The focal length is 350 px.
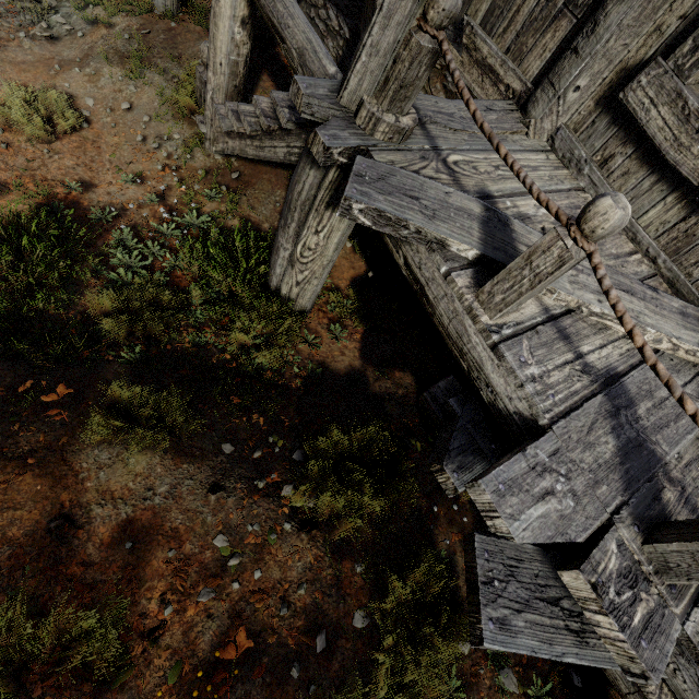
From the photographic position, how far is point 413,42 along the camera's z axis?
2109mm

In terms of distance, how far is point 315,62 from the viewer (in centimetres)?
270

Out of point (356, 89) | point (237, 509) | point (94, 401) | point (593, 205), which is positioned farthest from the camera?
point (94, 401)

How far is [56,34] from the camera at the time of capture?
4969mm

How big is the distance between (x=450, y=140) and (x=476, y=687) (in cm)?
415

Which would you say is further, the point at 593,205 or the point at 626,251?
the point at 626,251

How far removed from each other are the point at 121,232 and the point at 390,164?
3456 millimetres

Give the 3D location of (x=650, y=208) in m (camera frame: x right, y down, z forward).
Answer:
(2.67, -1.25, 3.10)

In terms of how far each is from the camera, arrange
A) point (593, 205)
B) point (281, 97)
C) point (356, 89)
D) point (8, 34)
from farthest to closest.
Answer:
point (8, 34) → point (281, 97) → point (356, 89) → point (593, 205)

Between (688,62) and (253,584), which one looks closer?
(253,584)

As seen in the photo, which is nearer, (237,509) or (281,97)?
(237,509)

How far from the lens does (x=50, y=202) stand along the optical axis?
4.09 metres

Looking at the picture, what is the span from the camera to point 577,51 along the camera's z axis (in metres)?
3.06

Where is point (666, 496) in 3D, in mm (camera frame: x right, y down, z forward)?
(1784, 826, 1965)

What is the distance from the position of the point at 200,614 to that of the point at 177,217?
4037 millimetres

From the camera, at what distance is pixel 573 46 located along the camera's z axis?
3072 mm

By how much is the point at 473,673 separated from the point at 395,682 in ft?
2.22

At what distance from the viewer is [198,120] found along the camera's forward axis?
15.1 ft

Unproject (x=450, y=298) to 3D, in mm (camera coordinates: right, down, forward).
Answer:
(634, -319, 2193)

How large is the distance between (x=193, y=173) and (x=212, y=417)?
11.4ft

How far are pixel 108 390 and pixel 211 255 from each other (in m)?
2.06

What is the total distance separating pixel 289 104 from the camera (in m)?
3.07

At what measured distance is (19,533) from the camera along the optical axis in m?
2.11
